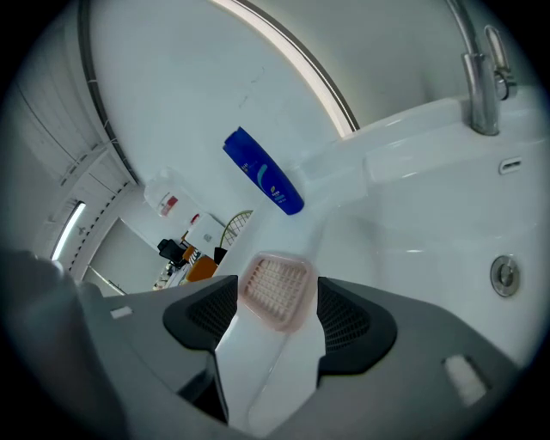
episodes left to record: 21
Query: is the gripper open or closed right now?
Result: open, partway
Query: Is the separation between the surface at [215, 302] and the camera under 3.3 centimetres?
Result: No.
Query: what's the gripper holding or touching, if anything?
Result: There's a pale pink soap dish with a ridged surface between the fingers, though it's unclear if they're touching it.
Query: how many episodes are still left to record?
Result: 21 episodes
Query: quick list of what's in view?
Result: A white sink with a metal faucet and drain, a blue bottle, a pale pink soap dish, the gripper fingers, and some clutter in the background.
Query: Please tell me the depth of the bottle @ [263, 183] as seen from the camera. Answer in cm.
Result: 21.8 centimetres.
